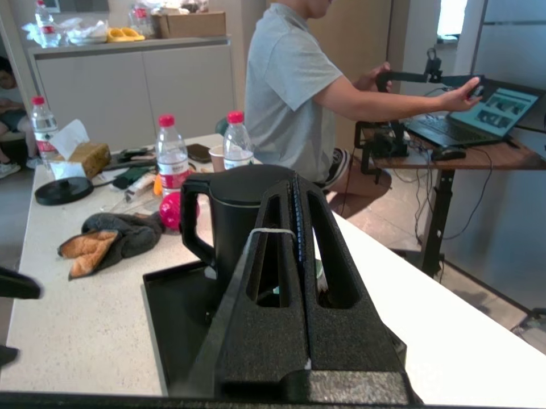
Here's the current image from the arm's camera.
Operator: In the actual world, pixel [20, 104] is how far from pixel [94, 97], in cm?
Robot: About 260.5 cm apart.
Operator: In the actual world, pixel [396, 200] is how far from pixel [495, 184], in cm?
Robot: About 100.3 cm apart.
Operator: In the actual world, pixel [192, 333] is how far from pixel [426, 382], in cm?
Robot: About 29.3 cm apart.
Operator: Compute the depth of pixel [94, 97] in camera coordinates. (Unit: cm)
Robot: The depth is 197.5 cm.
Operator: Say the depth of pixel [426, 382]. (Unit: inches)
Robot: Looks like 16.1 in.
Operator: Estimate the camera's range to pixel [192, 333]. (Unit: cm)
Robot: I'd estimate 49.6 cm.
